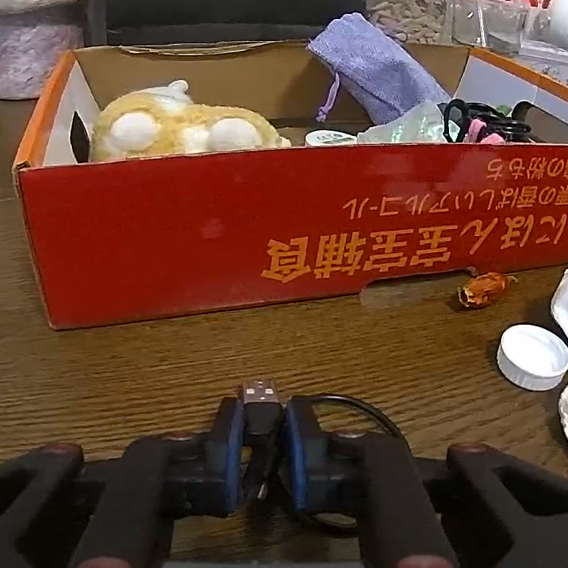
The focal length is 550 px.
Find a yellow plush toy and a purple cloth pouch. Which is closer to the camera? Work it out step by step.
Yellow plush toy: at (158, 120), depth ≈ 26.9 cm
Purple cloth pouch: at (386, 80), depth ≈ 35.2 cm
Comparison: 26.9 < 35.2
Closer: yellow plush toy
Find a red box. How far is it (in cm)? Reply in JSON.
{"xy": [133, 239], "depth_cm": 19.4}
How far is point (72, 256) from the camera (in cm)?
19.2
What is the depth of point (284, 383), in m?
0.194
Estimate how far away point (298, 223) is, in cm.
20.6
